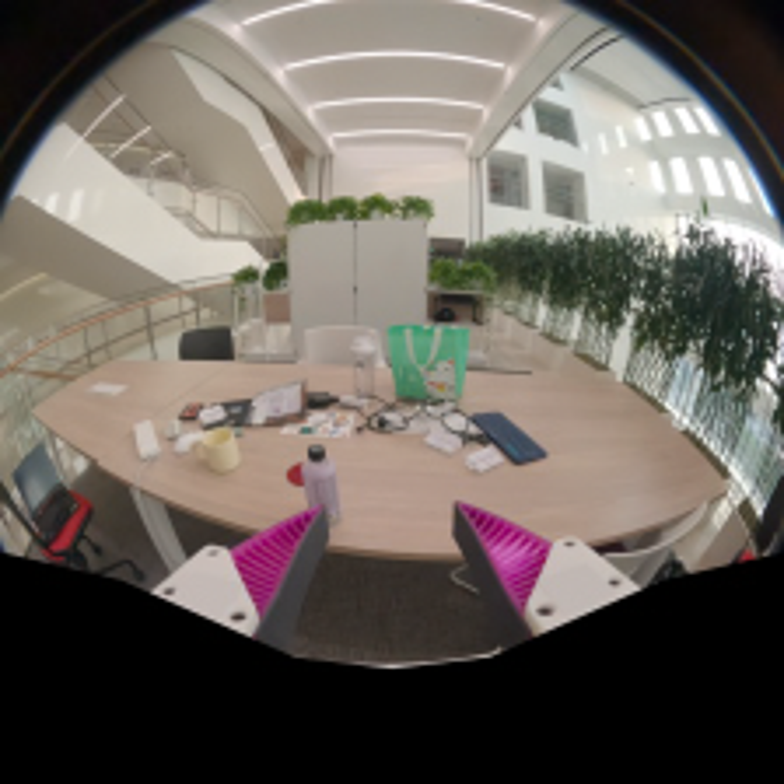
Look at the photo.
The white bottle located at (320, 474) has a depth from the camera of 51.4cm.
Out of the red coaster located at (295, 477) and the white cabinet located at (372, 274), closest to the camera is the red coaster.
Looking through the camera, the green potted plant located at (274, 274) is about 329.2cm away.
